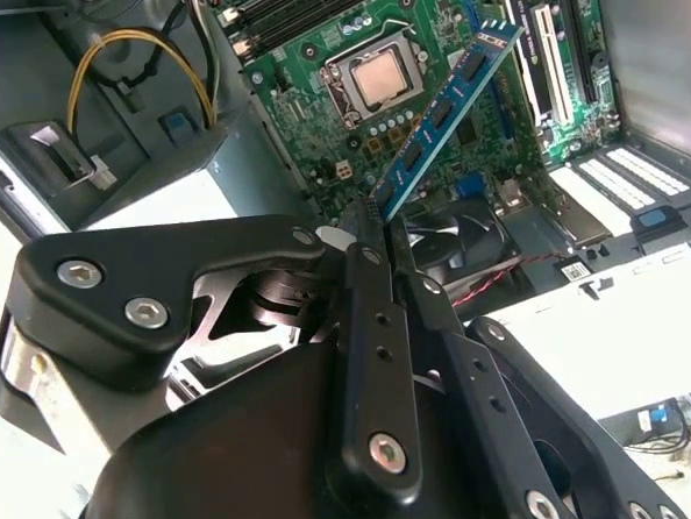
The camera is separated from the green motherboard at column 433, row 51 by 13.0 in.
Of the point at column 570, row 20 and the point at column 243, row 237, the camera is closer to the point at column 243, row 237.
From the lens, the point at column 169, row 286 is about 3.2 in away.
